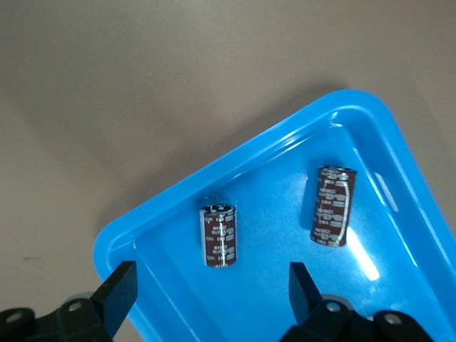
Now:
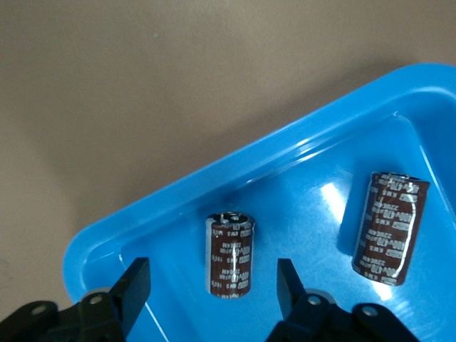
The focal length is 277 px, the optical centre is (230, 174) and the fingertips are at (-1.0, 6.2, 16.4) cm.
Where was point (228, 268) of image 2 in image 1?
[218, 245]
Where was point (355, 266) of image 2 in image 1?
[311, 236]
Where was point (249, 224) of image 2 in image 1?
[232, 211]
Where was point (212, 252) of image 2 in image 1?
[206, 234]
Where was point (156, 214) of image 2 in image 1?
[162, 209]
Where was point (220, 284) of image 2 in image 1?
[213, 257]
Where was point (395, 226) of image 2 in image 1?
[334, 205]
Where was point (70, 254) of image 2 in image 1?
[98, 245]
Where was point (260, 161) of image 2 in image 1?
[238, 163]
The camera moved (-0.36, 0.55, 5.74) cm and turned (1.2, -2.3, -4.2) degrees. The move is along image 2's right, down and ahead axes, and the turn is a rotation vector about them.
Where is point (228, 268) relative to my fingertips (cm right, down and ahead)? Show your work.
Same point in image 1: (218, 245)
Lens distortion: small, but the point shifts too little to triangulate reliably
Estimated depth ≈ 16.1 cm
Right of the camera = (x − centre x) × depth / focal length = (228 − 230) × 16.1 / 277 = -0.1 cm
Down from the camera = (y − centre y) × depth / focal length = (268 − 174) × 16.1 / 277 = 5.5 cm
Offset = (right, down, depth) − fingertips = (-0.1, 5.5, 16.1) − (-1.0, 6.2, 16.4) = (0.9, -0.7, -0.3) cm
Between the fingers? yes
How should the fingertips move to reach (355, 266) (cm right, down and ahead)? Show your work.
Same point in image 1: (311, 236)
Lens distortion: small
With the camera's turn undone = (311, 236) rotated by (-1.2, 2.3, 4.2) degrees = (319, 249)
Parallax in x = 319 − 355 = -36 px
Pixels from centre = 319 − 230 = 89 px
Depth = (focal length × move right − pixels from centre × move ahead) / parallax = (277 × (-0.36) − 89 × 5.74) / (-36) = (-99.72 − 510.86) / (-36) = -610.58 / (-36) = 17.0 cm
Right of the camera = (x − centre x) × depth / focal length = (355 − 230) × 17.0 / 277 = 7.7 cm
Down from the camera = (y − centre y) × depth / focal length = (266 − 174) × 17.0 / 277 = 5.6 cm
Offset = (right, down, depth) − fingertips = (7.7, 5.6, 17.0) − (-1.0, 6.2, 16.4) = (8.7, -0.6, 0.6) cm
Between the fingers? no
